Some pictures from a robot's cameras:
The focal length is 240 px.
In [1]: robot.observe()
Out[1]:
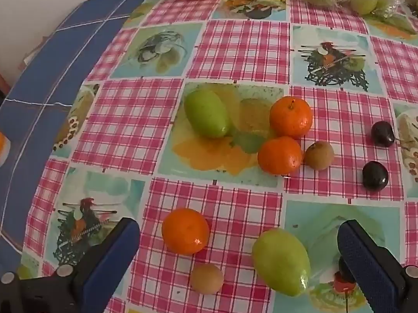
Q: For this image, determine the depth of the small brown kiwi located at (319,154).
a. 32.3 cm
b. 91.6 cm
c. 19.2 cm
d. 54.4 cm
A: c
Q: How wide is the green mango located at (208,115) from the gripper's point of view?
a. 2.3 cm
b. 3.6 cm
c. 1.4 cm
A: b
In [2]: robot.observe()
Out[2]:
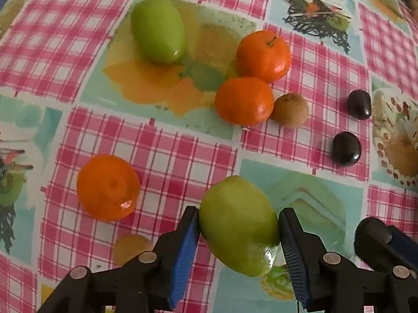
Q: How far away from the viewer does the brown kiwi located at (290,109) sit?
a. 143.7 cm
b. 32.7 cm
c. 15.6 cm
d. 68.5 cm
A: c
